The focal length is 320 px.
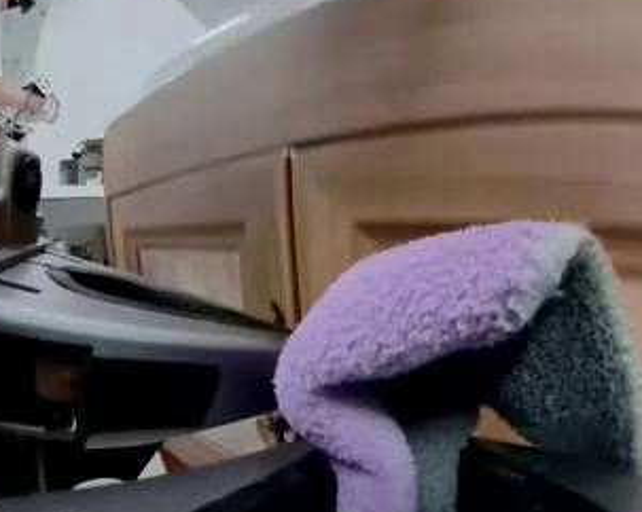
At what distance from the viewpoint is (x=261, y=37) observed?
0.165 meters

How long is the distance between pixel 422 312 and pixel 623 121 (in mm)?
95

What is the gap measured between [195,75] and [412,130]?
16.6cm

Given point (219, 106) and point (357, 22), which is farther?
point (219, 106)

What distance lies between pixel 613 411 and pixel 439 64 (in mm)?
129

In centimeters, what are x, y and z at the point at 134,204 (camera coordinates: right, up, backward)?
(-17.0, 4.8, -28.7)

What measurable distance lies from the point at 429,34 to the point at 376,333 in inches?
4.60

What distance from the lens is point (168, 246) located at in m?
0.263

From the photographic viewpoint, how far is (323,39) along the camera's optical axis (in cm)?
14.0

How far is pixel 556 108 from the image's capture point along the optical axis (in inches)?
3.31

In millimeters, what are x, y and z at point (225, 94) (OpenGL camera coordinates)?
(-60, 96, -187)

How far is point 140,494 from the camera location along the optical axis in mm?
53

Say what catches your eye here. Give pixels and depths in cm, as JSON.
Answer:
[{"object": "cloth", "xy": [441, 348], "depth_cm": 5.6}]

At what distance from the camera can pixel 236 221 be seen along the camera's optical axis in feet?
0.629

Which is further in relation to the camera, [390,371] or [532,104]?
[532,104]

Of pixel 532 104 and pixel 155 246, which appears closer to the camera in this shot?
pixel 532 104

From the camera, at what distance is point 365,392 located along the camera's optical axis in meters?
0.071

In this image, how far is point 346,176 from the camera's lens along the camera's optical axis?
0.139m
